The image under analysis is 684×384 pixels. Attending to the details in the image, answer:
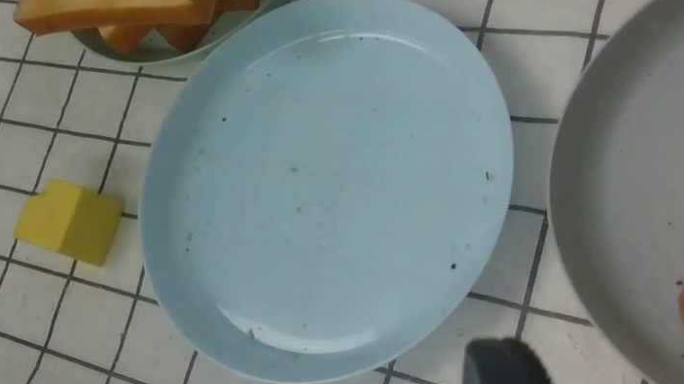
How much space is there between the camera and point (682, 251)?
347 millimetres

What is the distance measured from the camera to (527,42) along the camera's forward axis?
0.404m

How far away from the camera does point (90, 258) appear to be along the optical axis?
0.458m

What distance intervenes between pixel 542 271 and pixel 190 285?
170 millimetres

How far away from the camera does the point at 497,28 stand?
412mm

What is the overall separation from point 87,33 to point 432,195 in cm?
23.0

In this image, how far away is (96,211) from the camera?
45.7cm

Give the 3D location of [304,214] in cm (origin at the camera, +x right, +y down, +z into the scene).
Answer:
(-1.8, 1.1, 42.3)

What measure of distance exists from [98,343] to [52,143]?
133 millimetres

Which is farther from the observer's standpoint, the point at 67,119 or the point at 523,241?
the point at 67,119

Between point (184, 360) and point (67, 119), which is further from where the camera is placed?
point (67, 119)

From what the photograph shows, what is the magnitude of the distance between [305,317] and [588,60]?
167mm

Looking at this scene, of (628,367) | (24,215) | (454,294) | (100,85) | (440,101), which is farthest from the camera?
(100,85)

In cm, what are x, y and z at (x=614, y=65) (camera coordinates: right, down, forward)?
(11.0, -5.2, 37.2)

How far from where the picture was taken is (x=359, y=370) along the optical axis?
366 mm

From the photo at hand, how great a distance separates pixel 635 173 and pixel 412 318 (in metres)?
0.108

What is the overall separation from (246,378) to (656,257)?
184 mm

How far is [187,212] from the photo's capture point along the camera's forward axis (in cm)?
45.0

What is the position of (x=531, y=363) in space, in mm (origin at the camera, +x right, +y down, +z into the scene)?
(22, 20, 104)

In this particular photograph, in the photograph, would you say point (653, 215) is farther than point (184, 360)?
No

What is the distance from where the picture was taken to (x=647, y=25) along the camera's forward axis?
0.369 metres

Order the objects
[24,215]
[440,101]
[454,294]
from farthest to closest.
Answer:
1. [24,215]
2. [440,101]
3. [454,294]

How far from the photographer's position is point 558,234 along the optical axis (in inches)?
13.97
